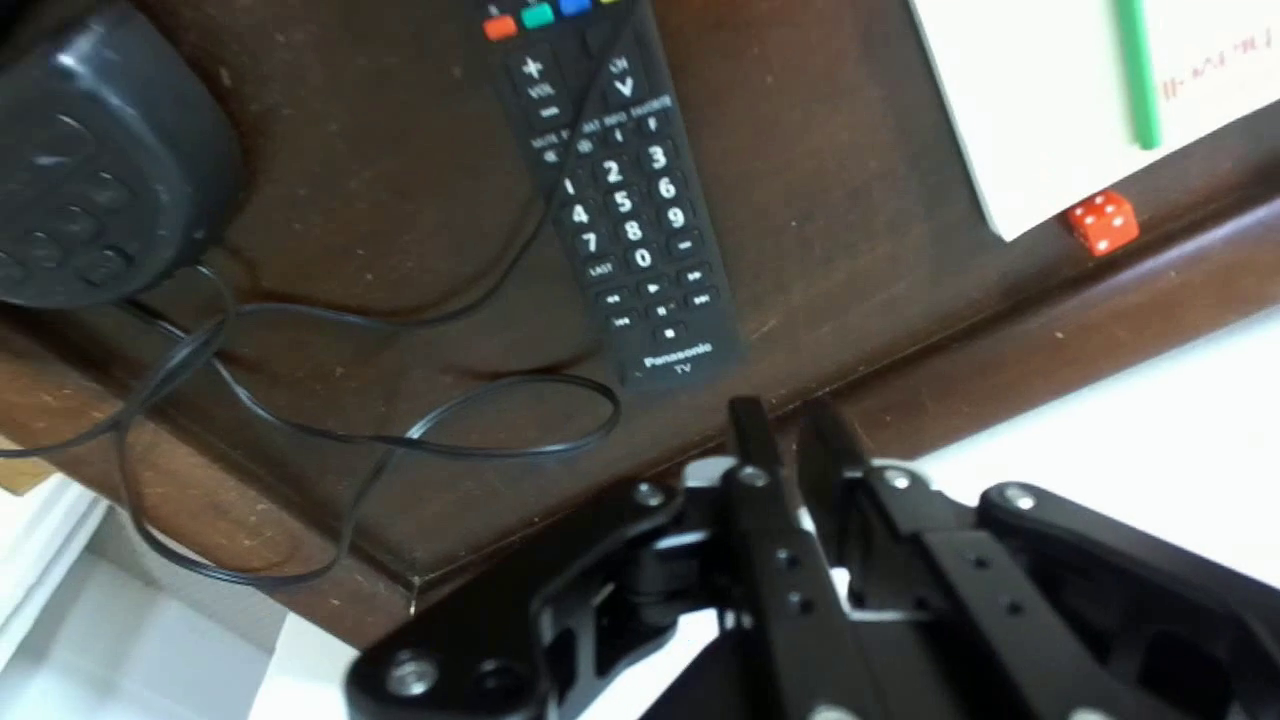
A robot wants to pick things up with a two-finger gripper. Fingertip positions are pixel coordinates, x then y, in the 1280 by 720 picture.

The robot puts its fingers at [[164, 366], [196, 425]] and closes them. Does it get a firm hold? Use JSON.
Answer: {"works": false, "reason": "misses"}

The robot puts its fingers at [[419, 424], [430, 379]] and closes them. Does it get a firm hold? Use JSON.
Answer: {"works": true}

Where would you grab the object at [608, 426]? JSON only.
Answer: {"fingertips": [[420, 365], [426, 436]]}

